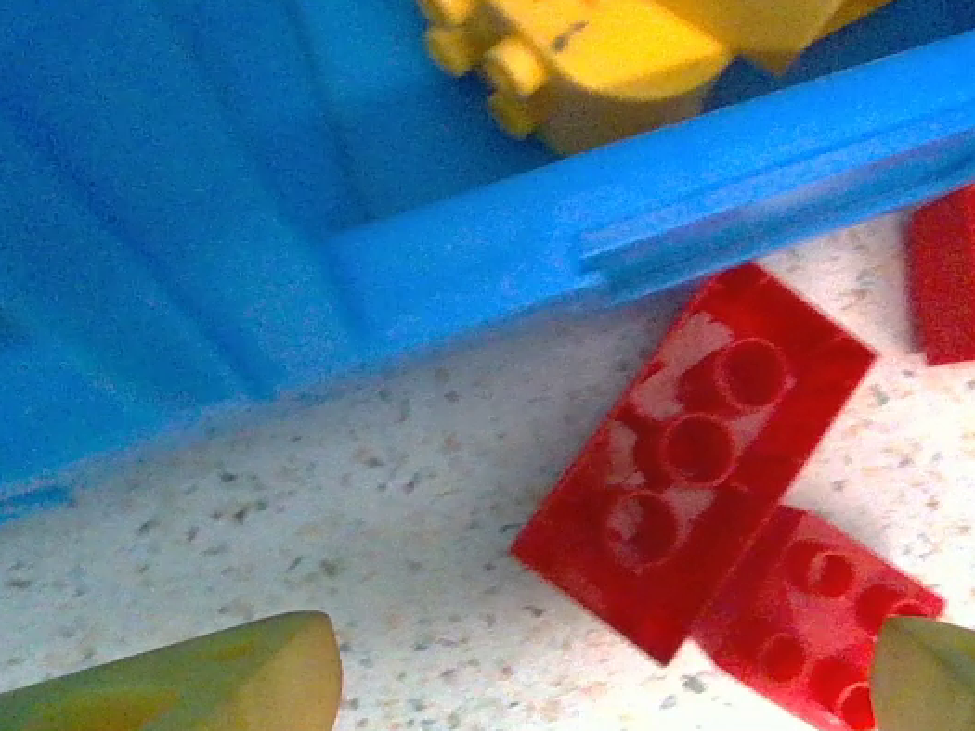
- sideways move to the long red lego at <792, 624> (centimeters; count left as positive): -3.2
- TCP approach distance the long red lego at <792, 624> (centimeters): 2.5
